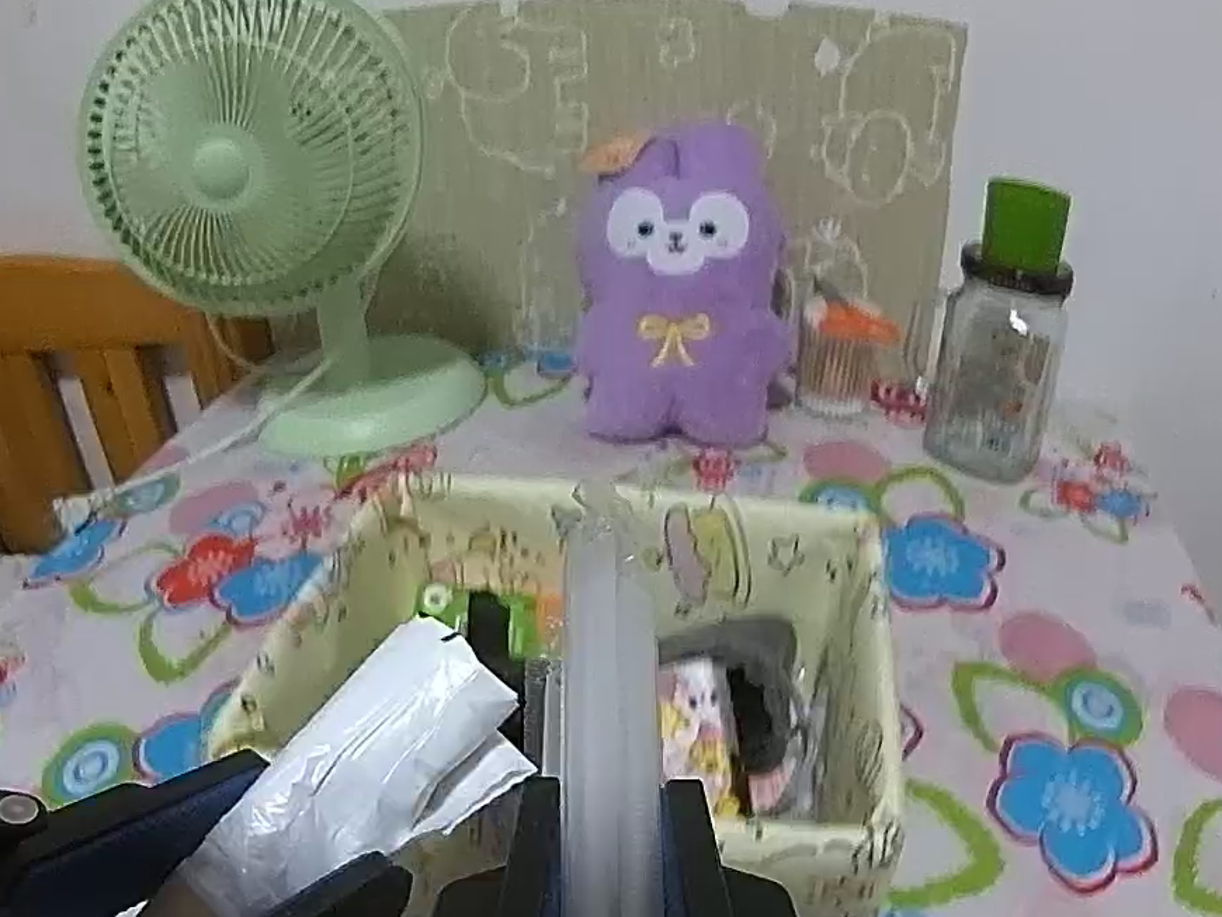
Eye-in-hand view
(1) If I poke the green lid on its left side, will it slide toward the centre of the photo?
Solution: no
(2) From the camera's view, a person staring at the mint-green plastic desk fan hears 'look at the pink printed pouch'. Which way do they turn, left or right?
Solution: right
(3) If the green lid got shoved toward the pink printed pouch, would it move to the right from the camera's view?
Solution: no
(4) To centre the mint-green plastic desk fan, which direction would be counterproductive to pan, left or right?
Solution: right
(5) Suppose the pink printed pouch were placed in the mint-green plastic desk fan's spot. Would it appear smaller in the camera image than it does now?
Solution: yes
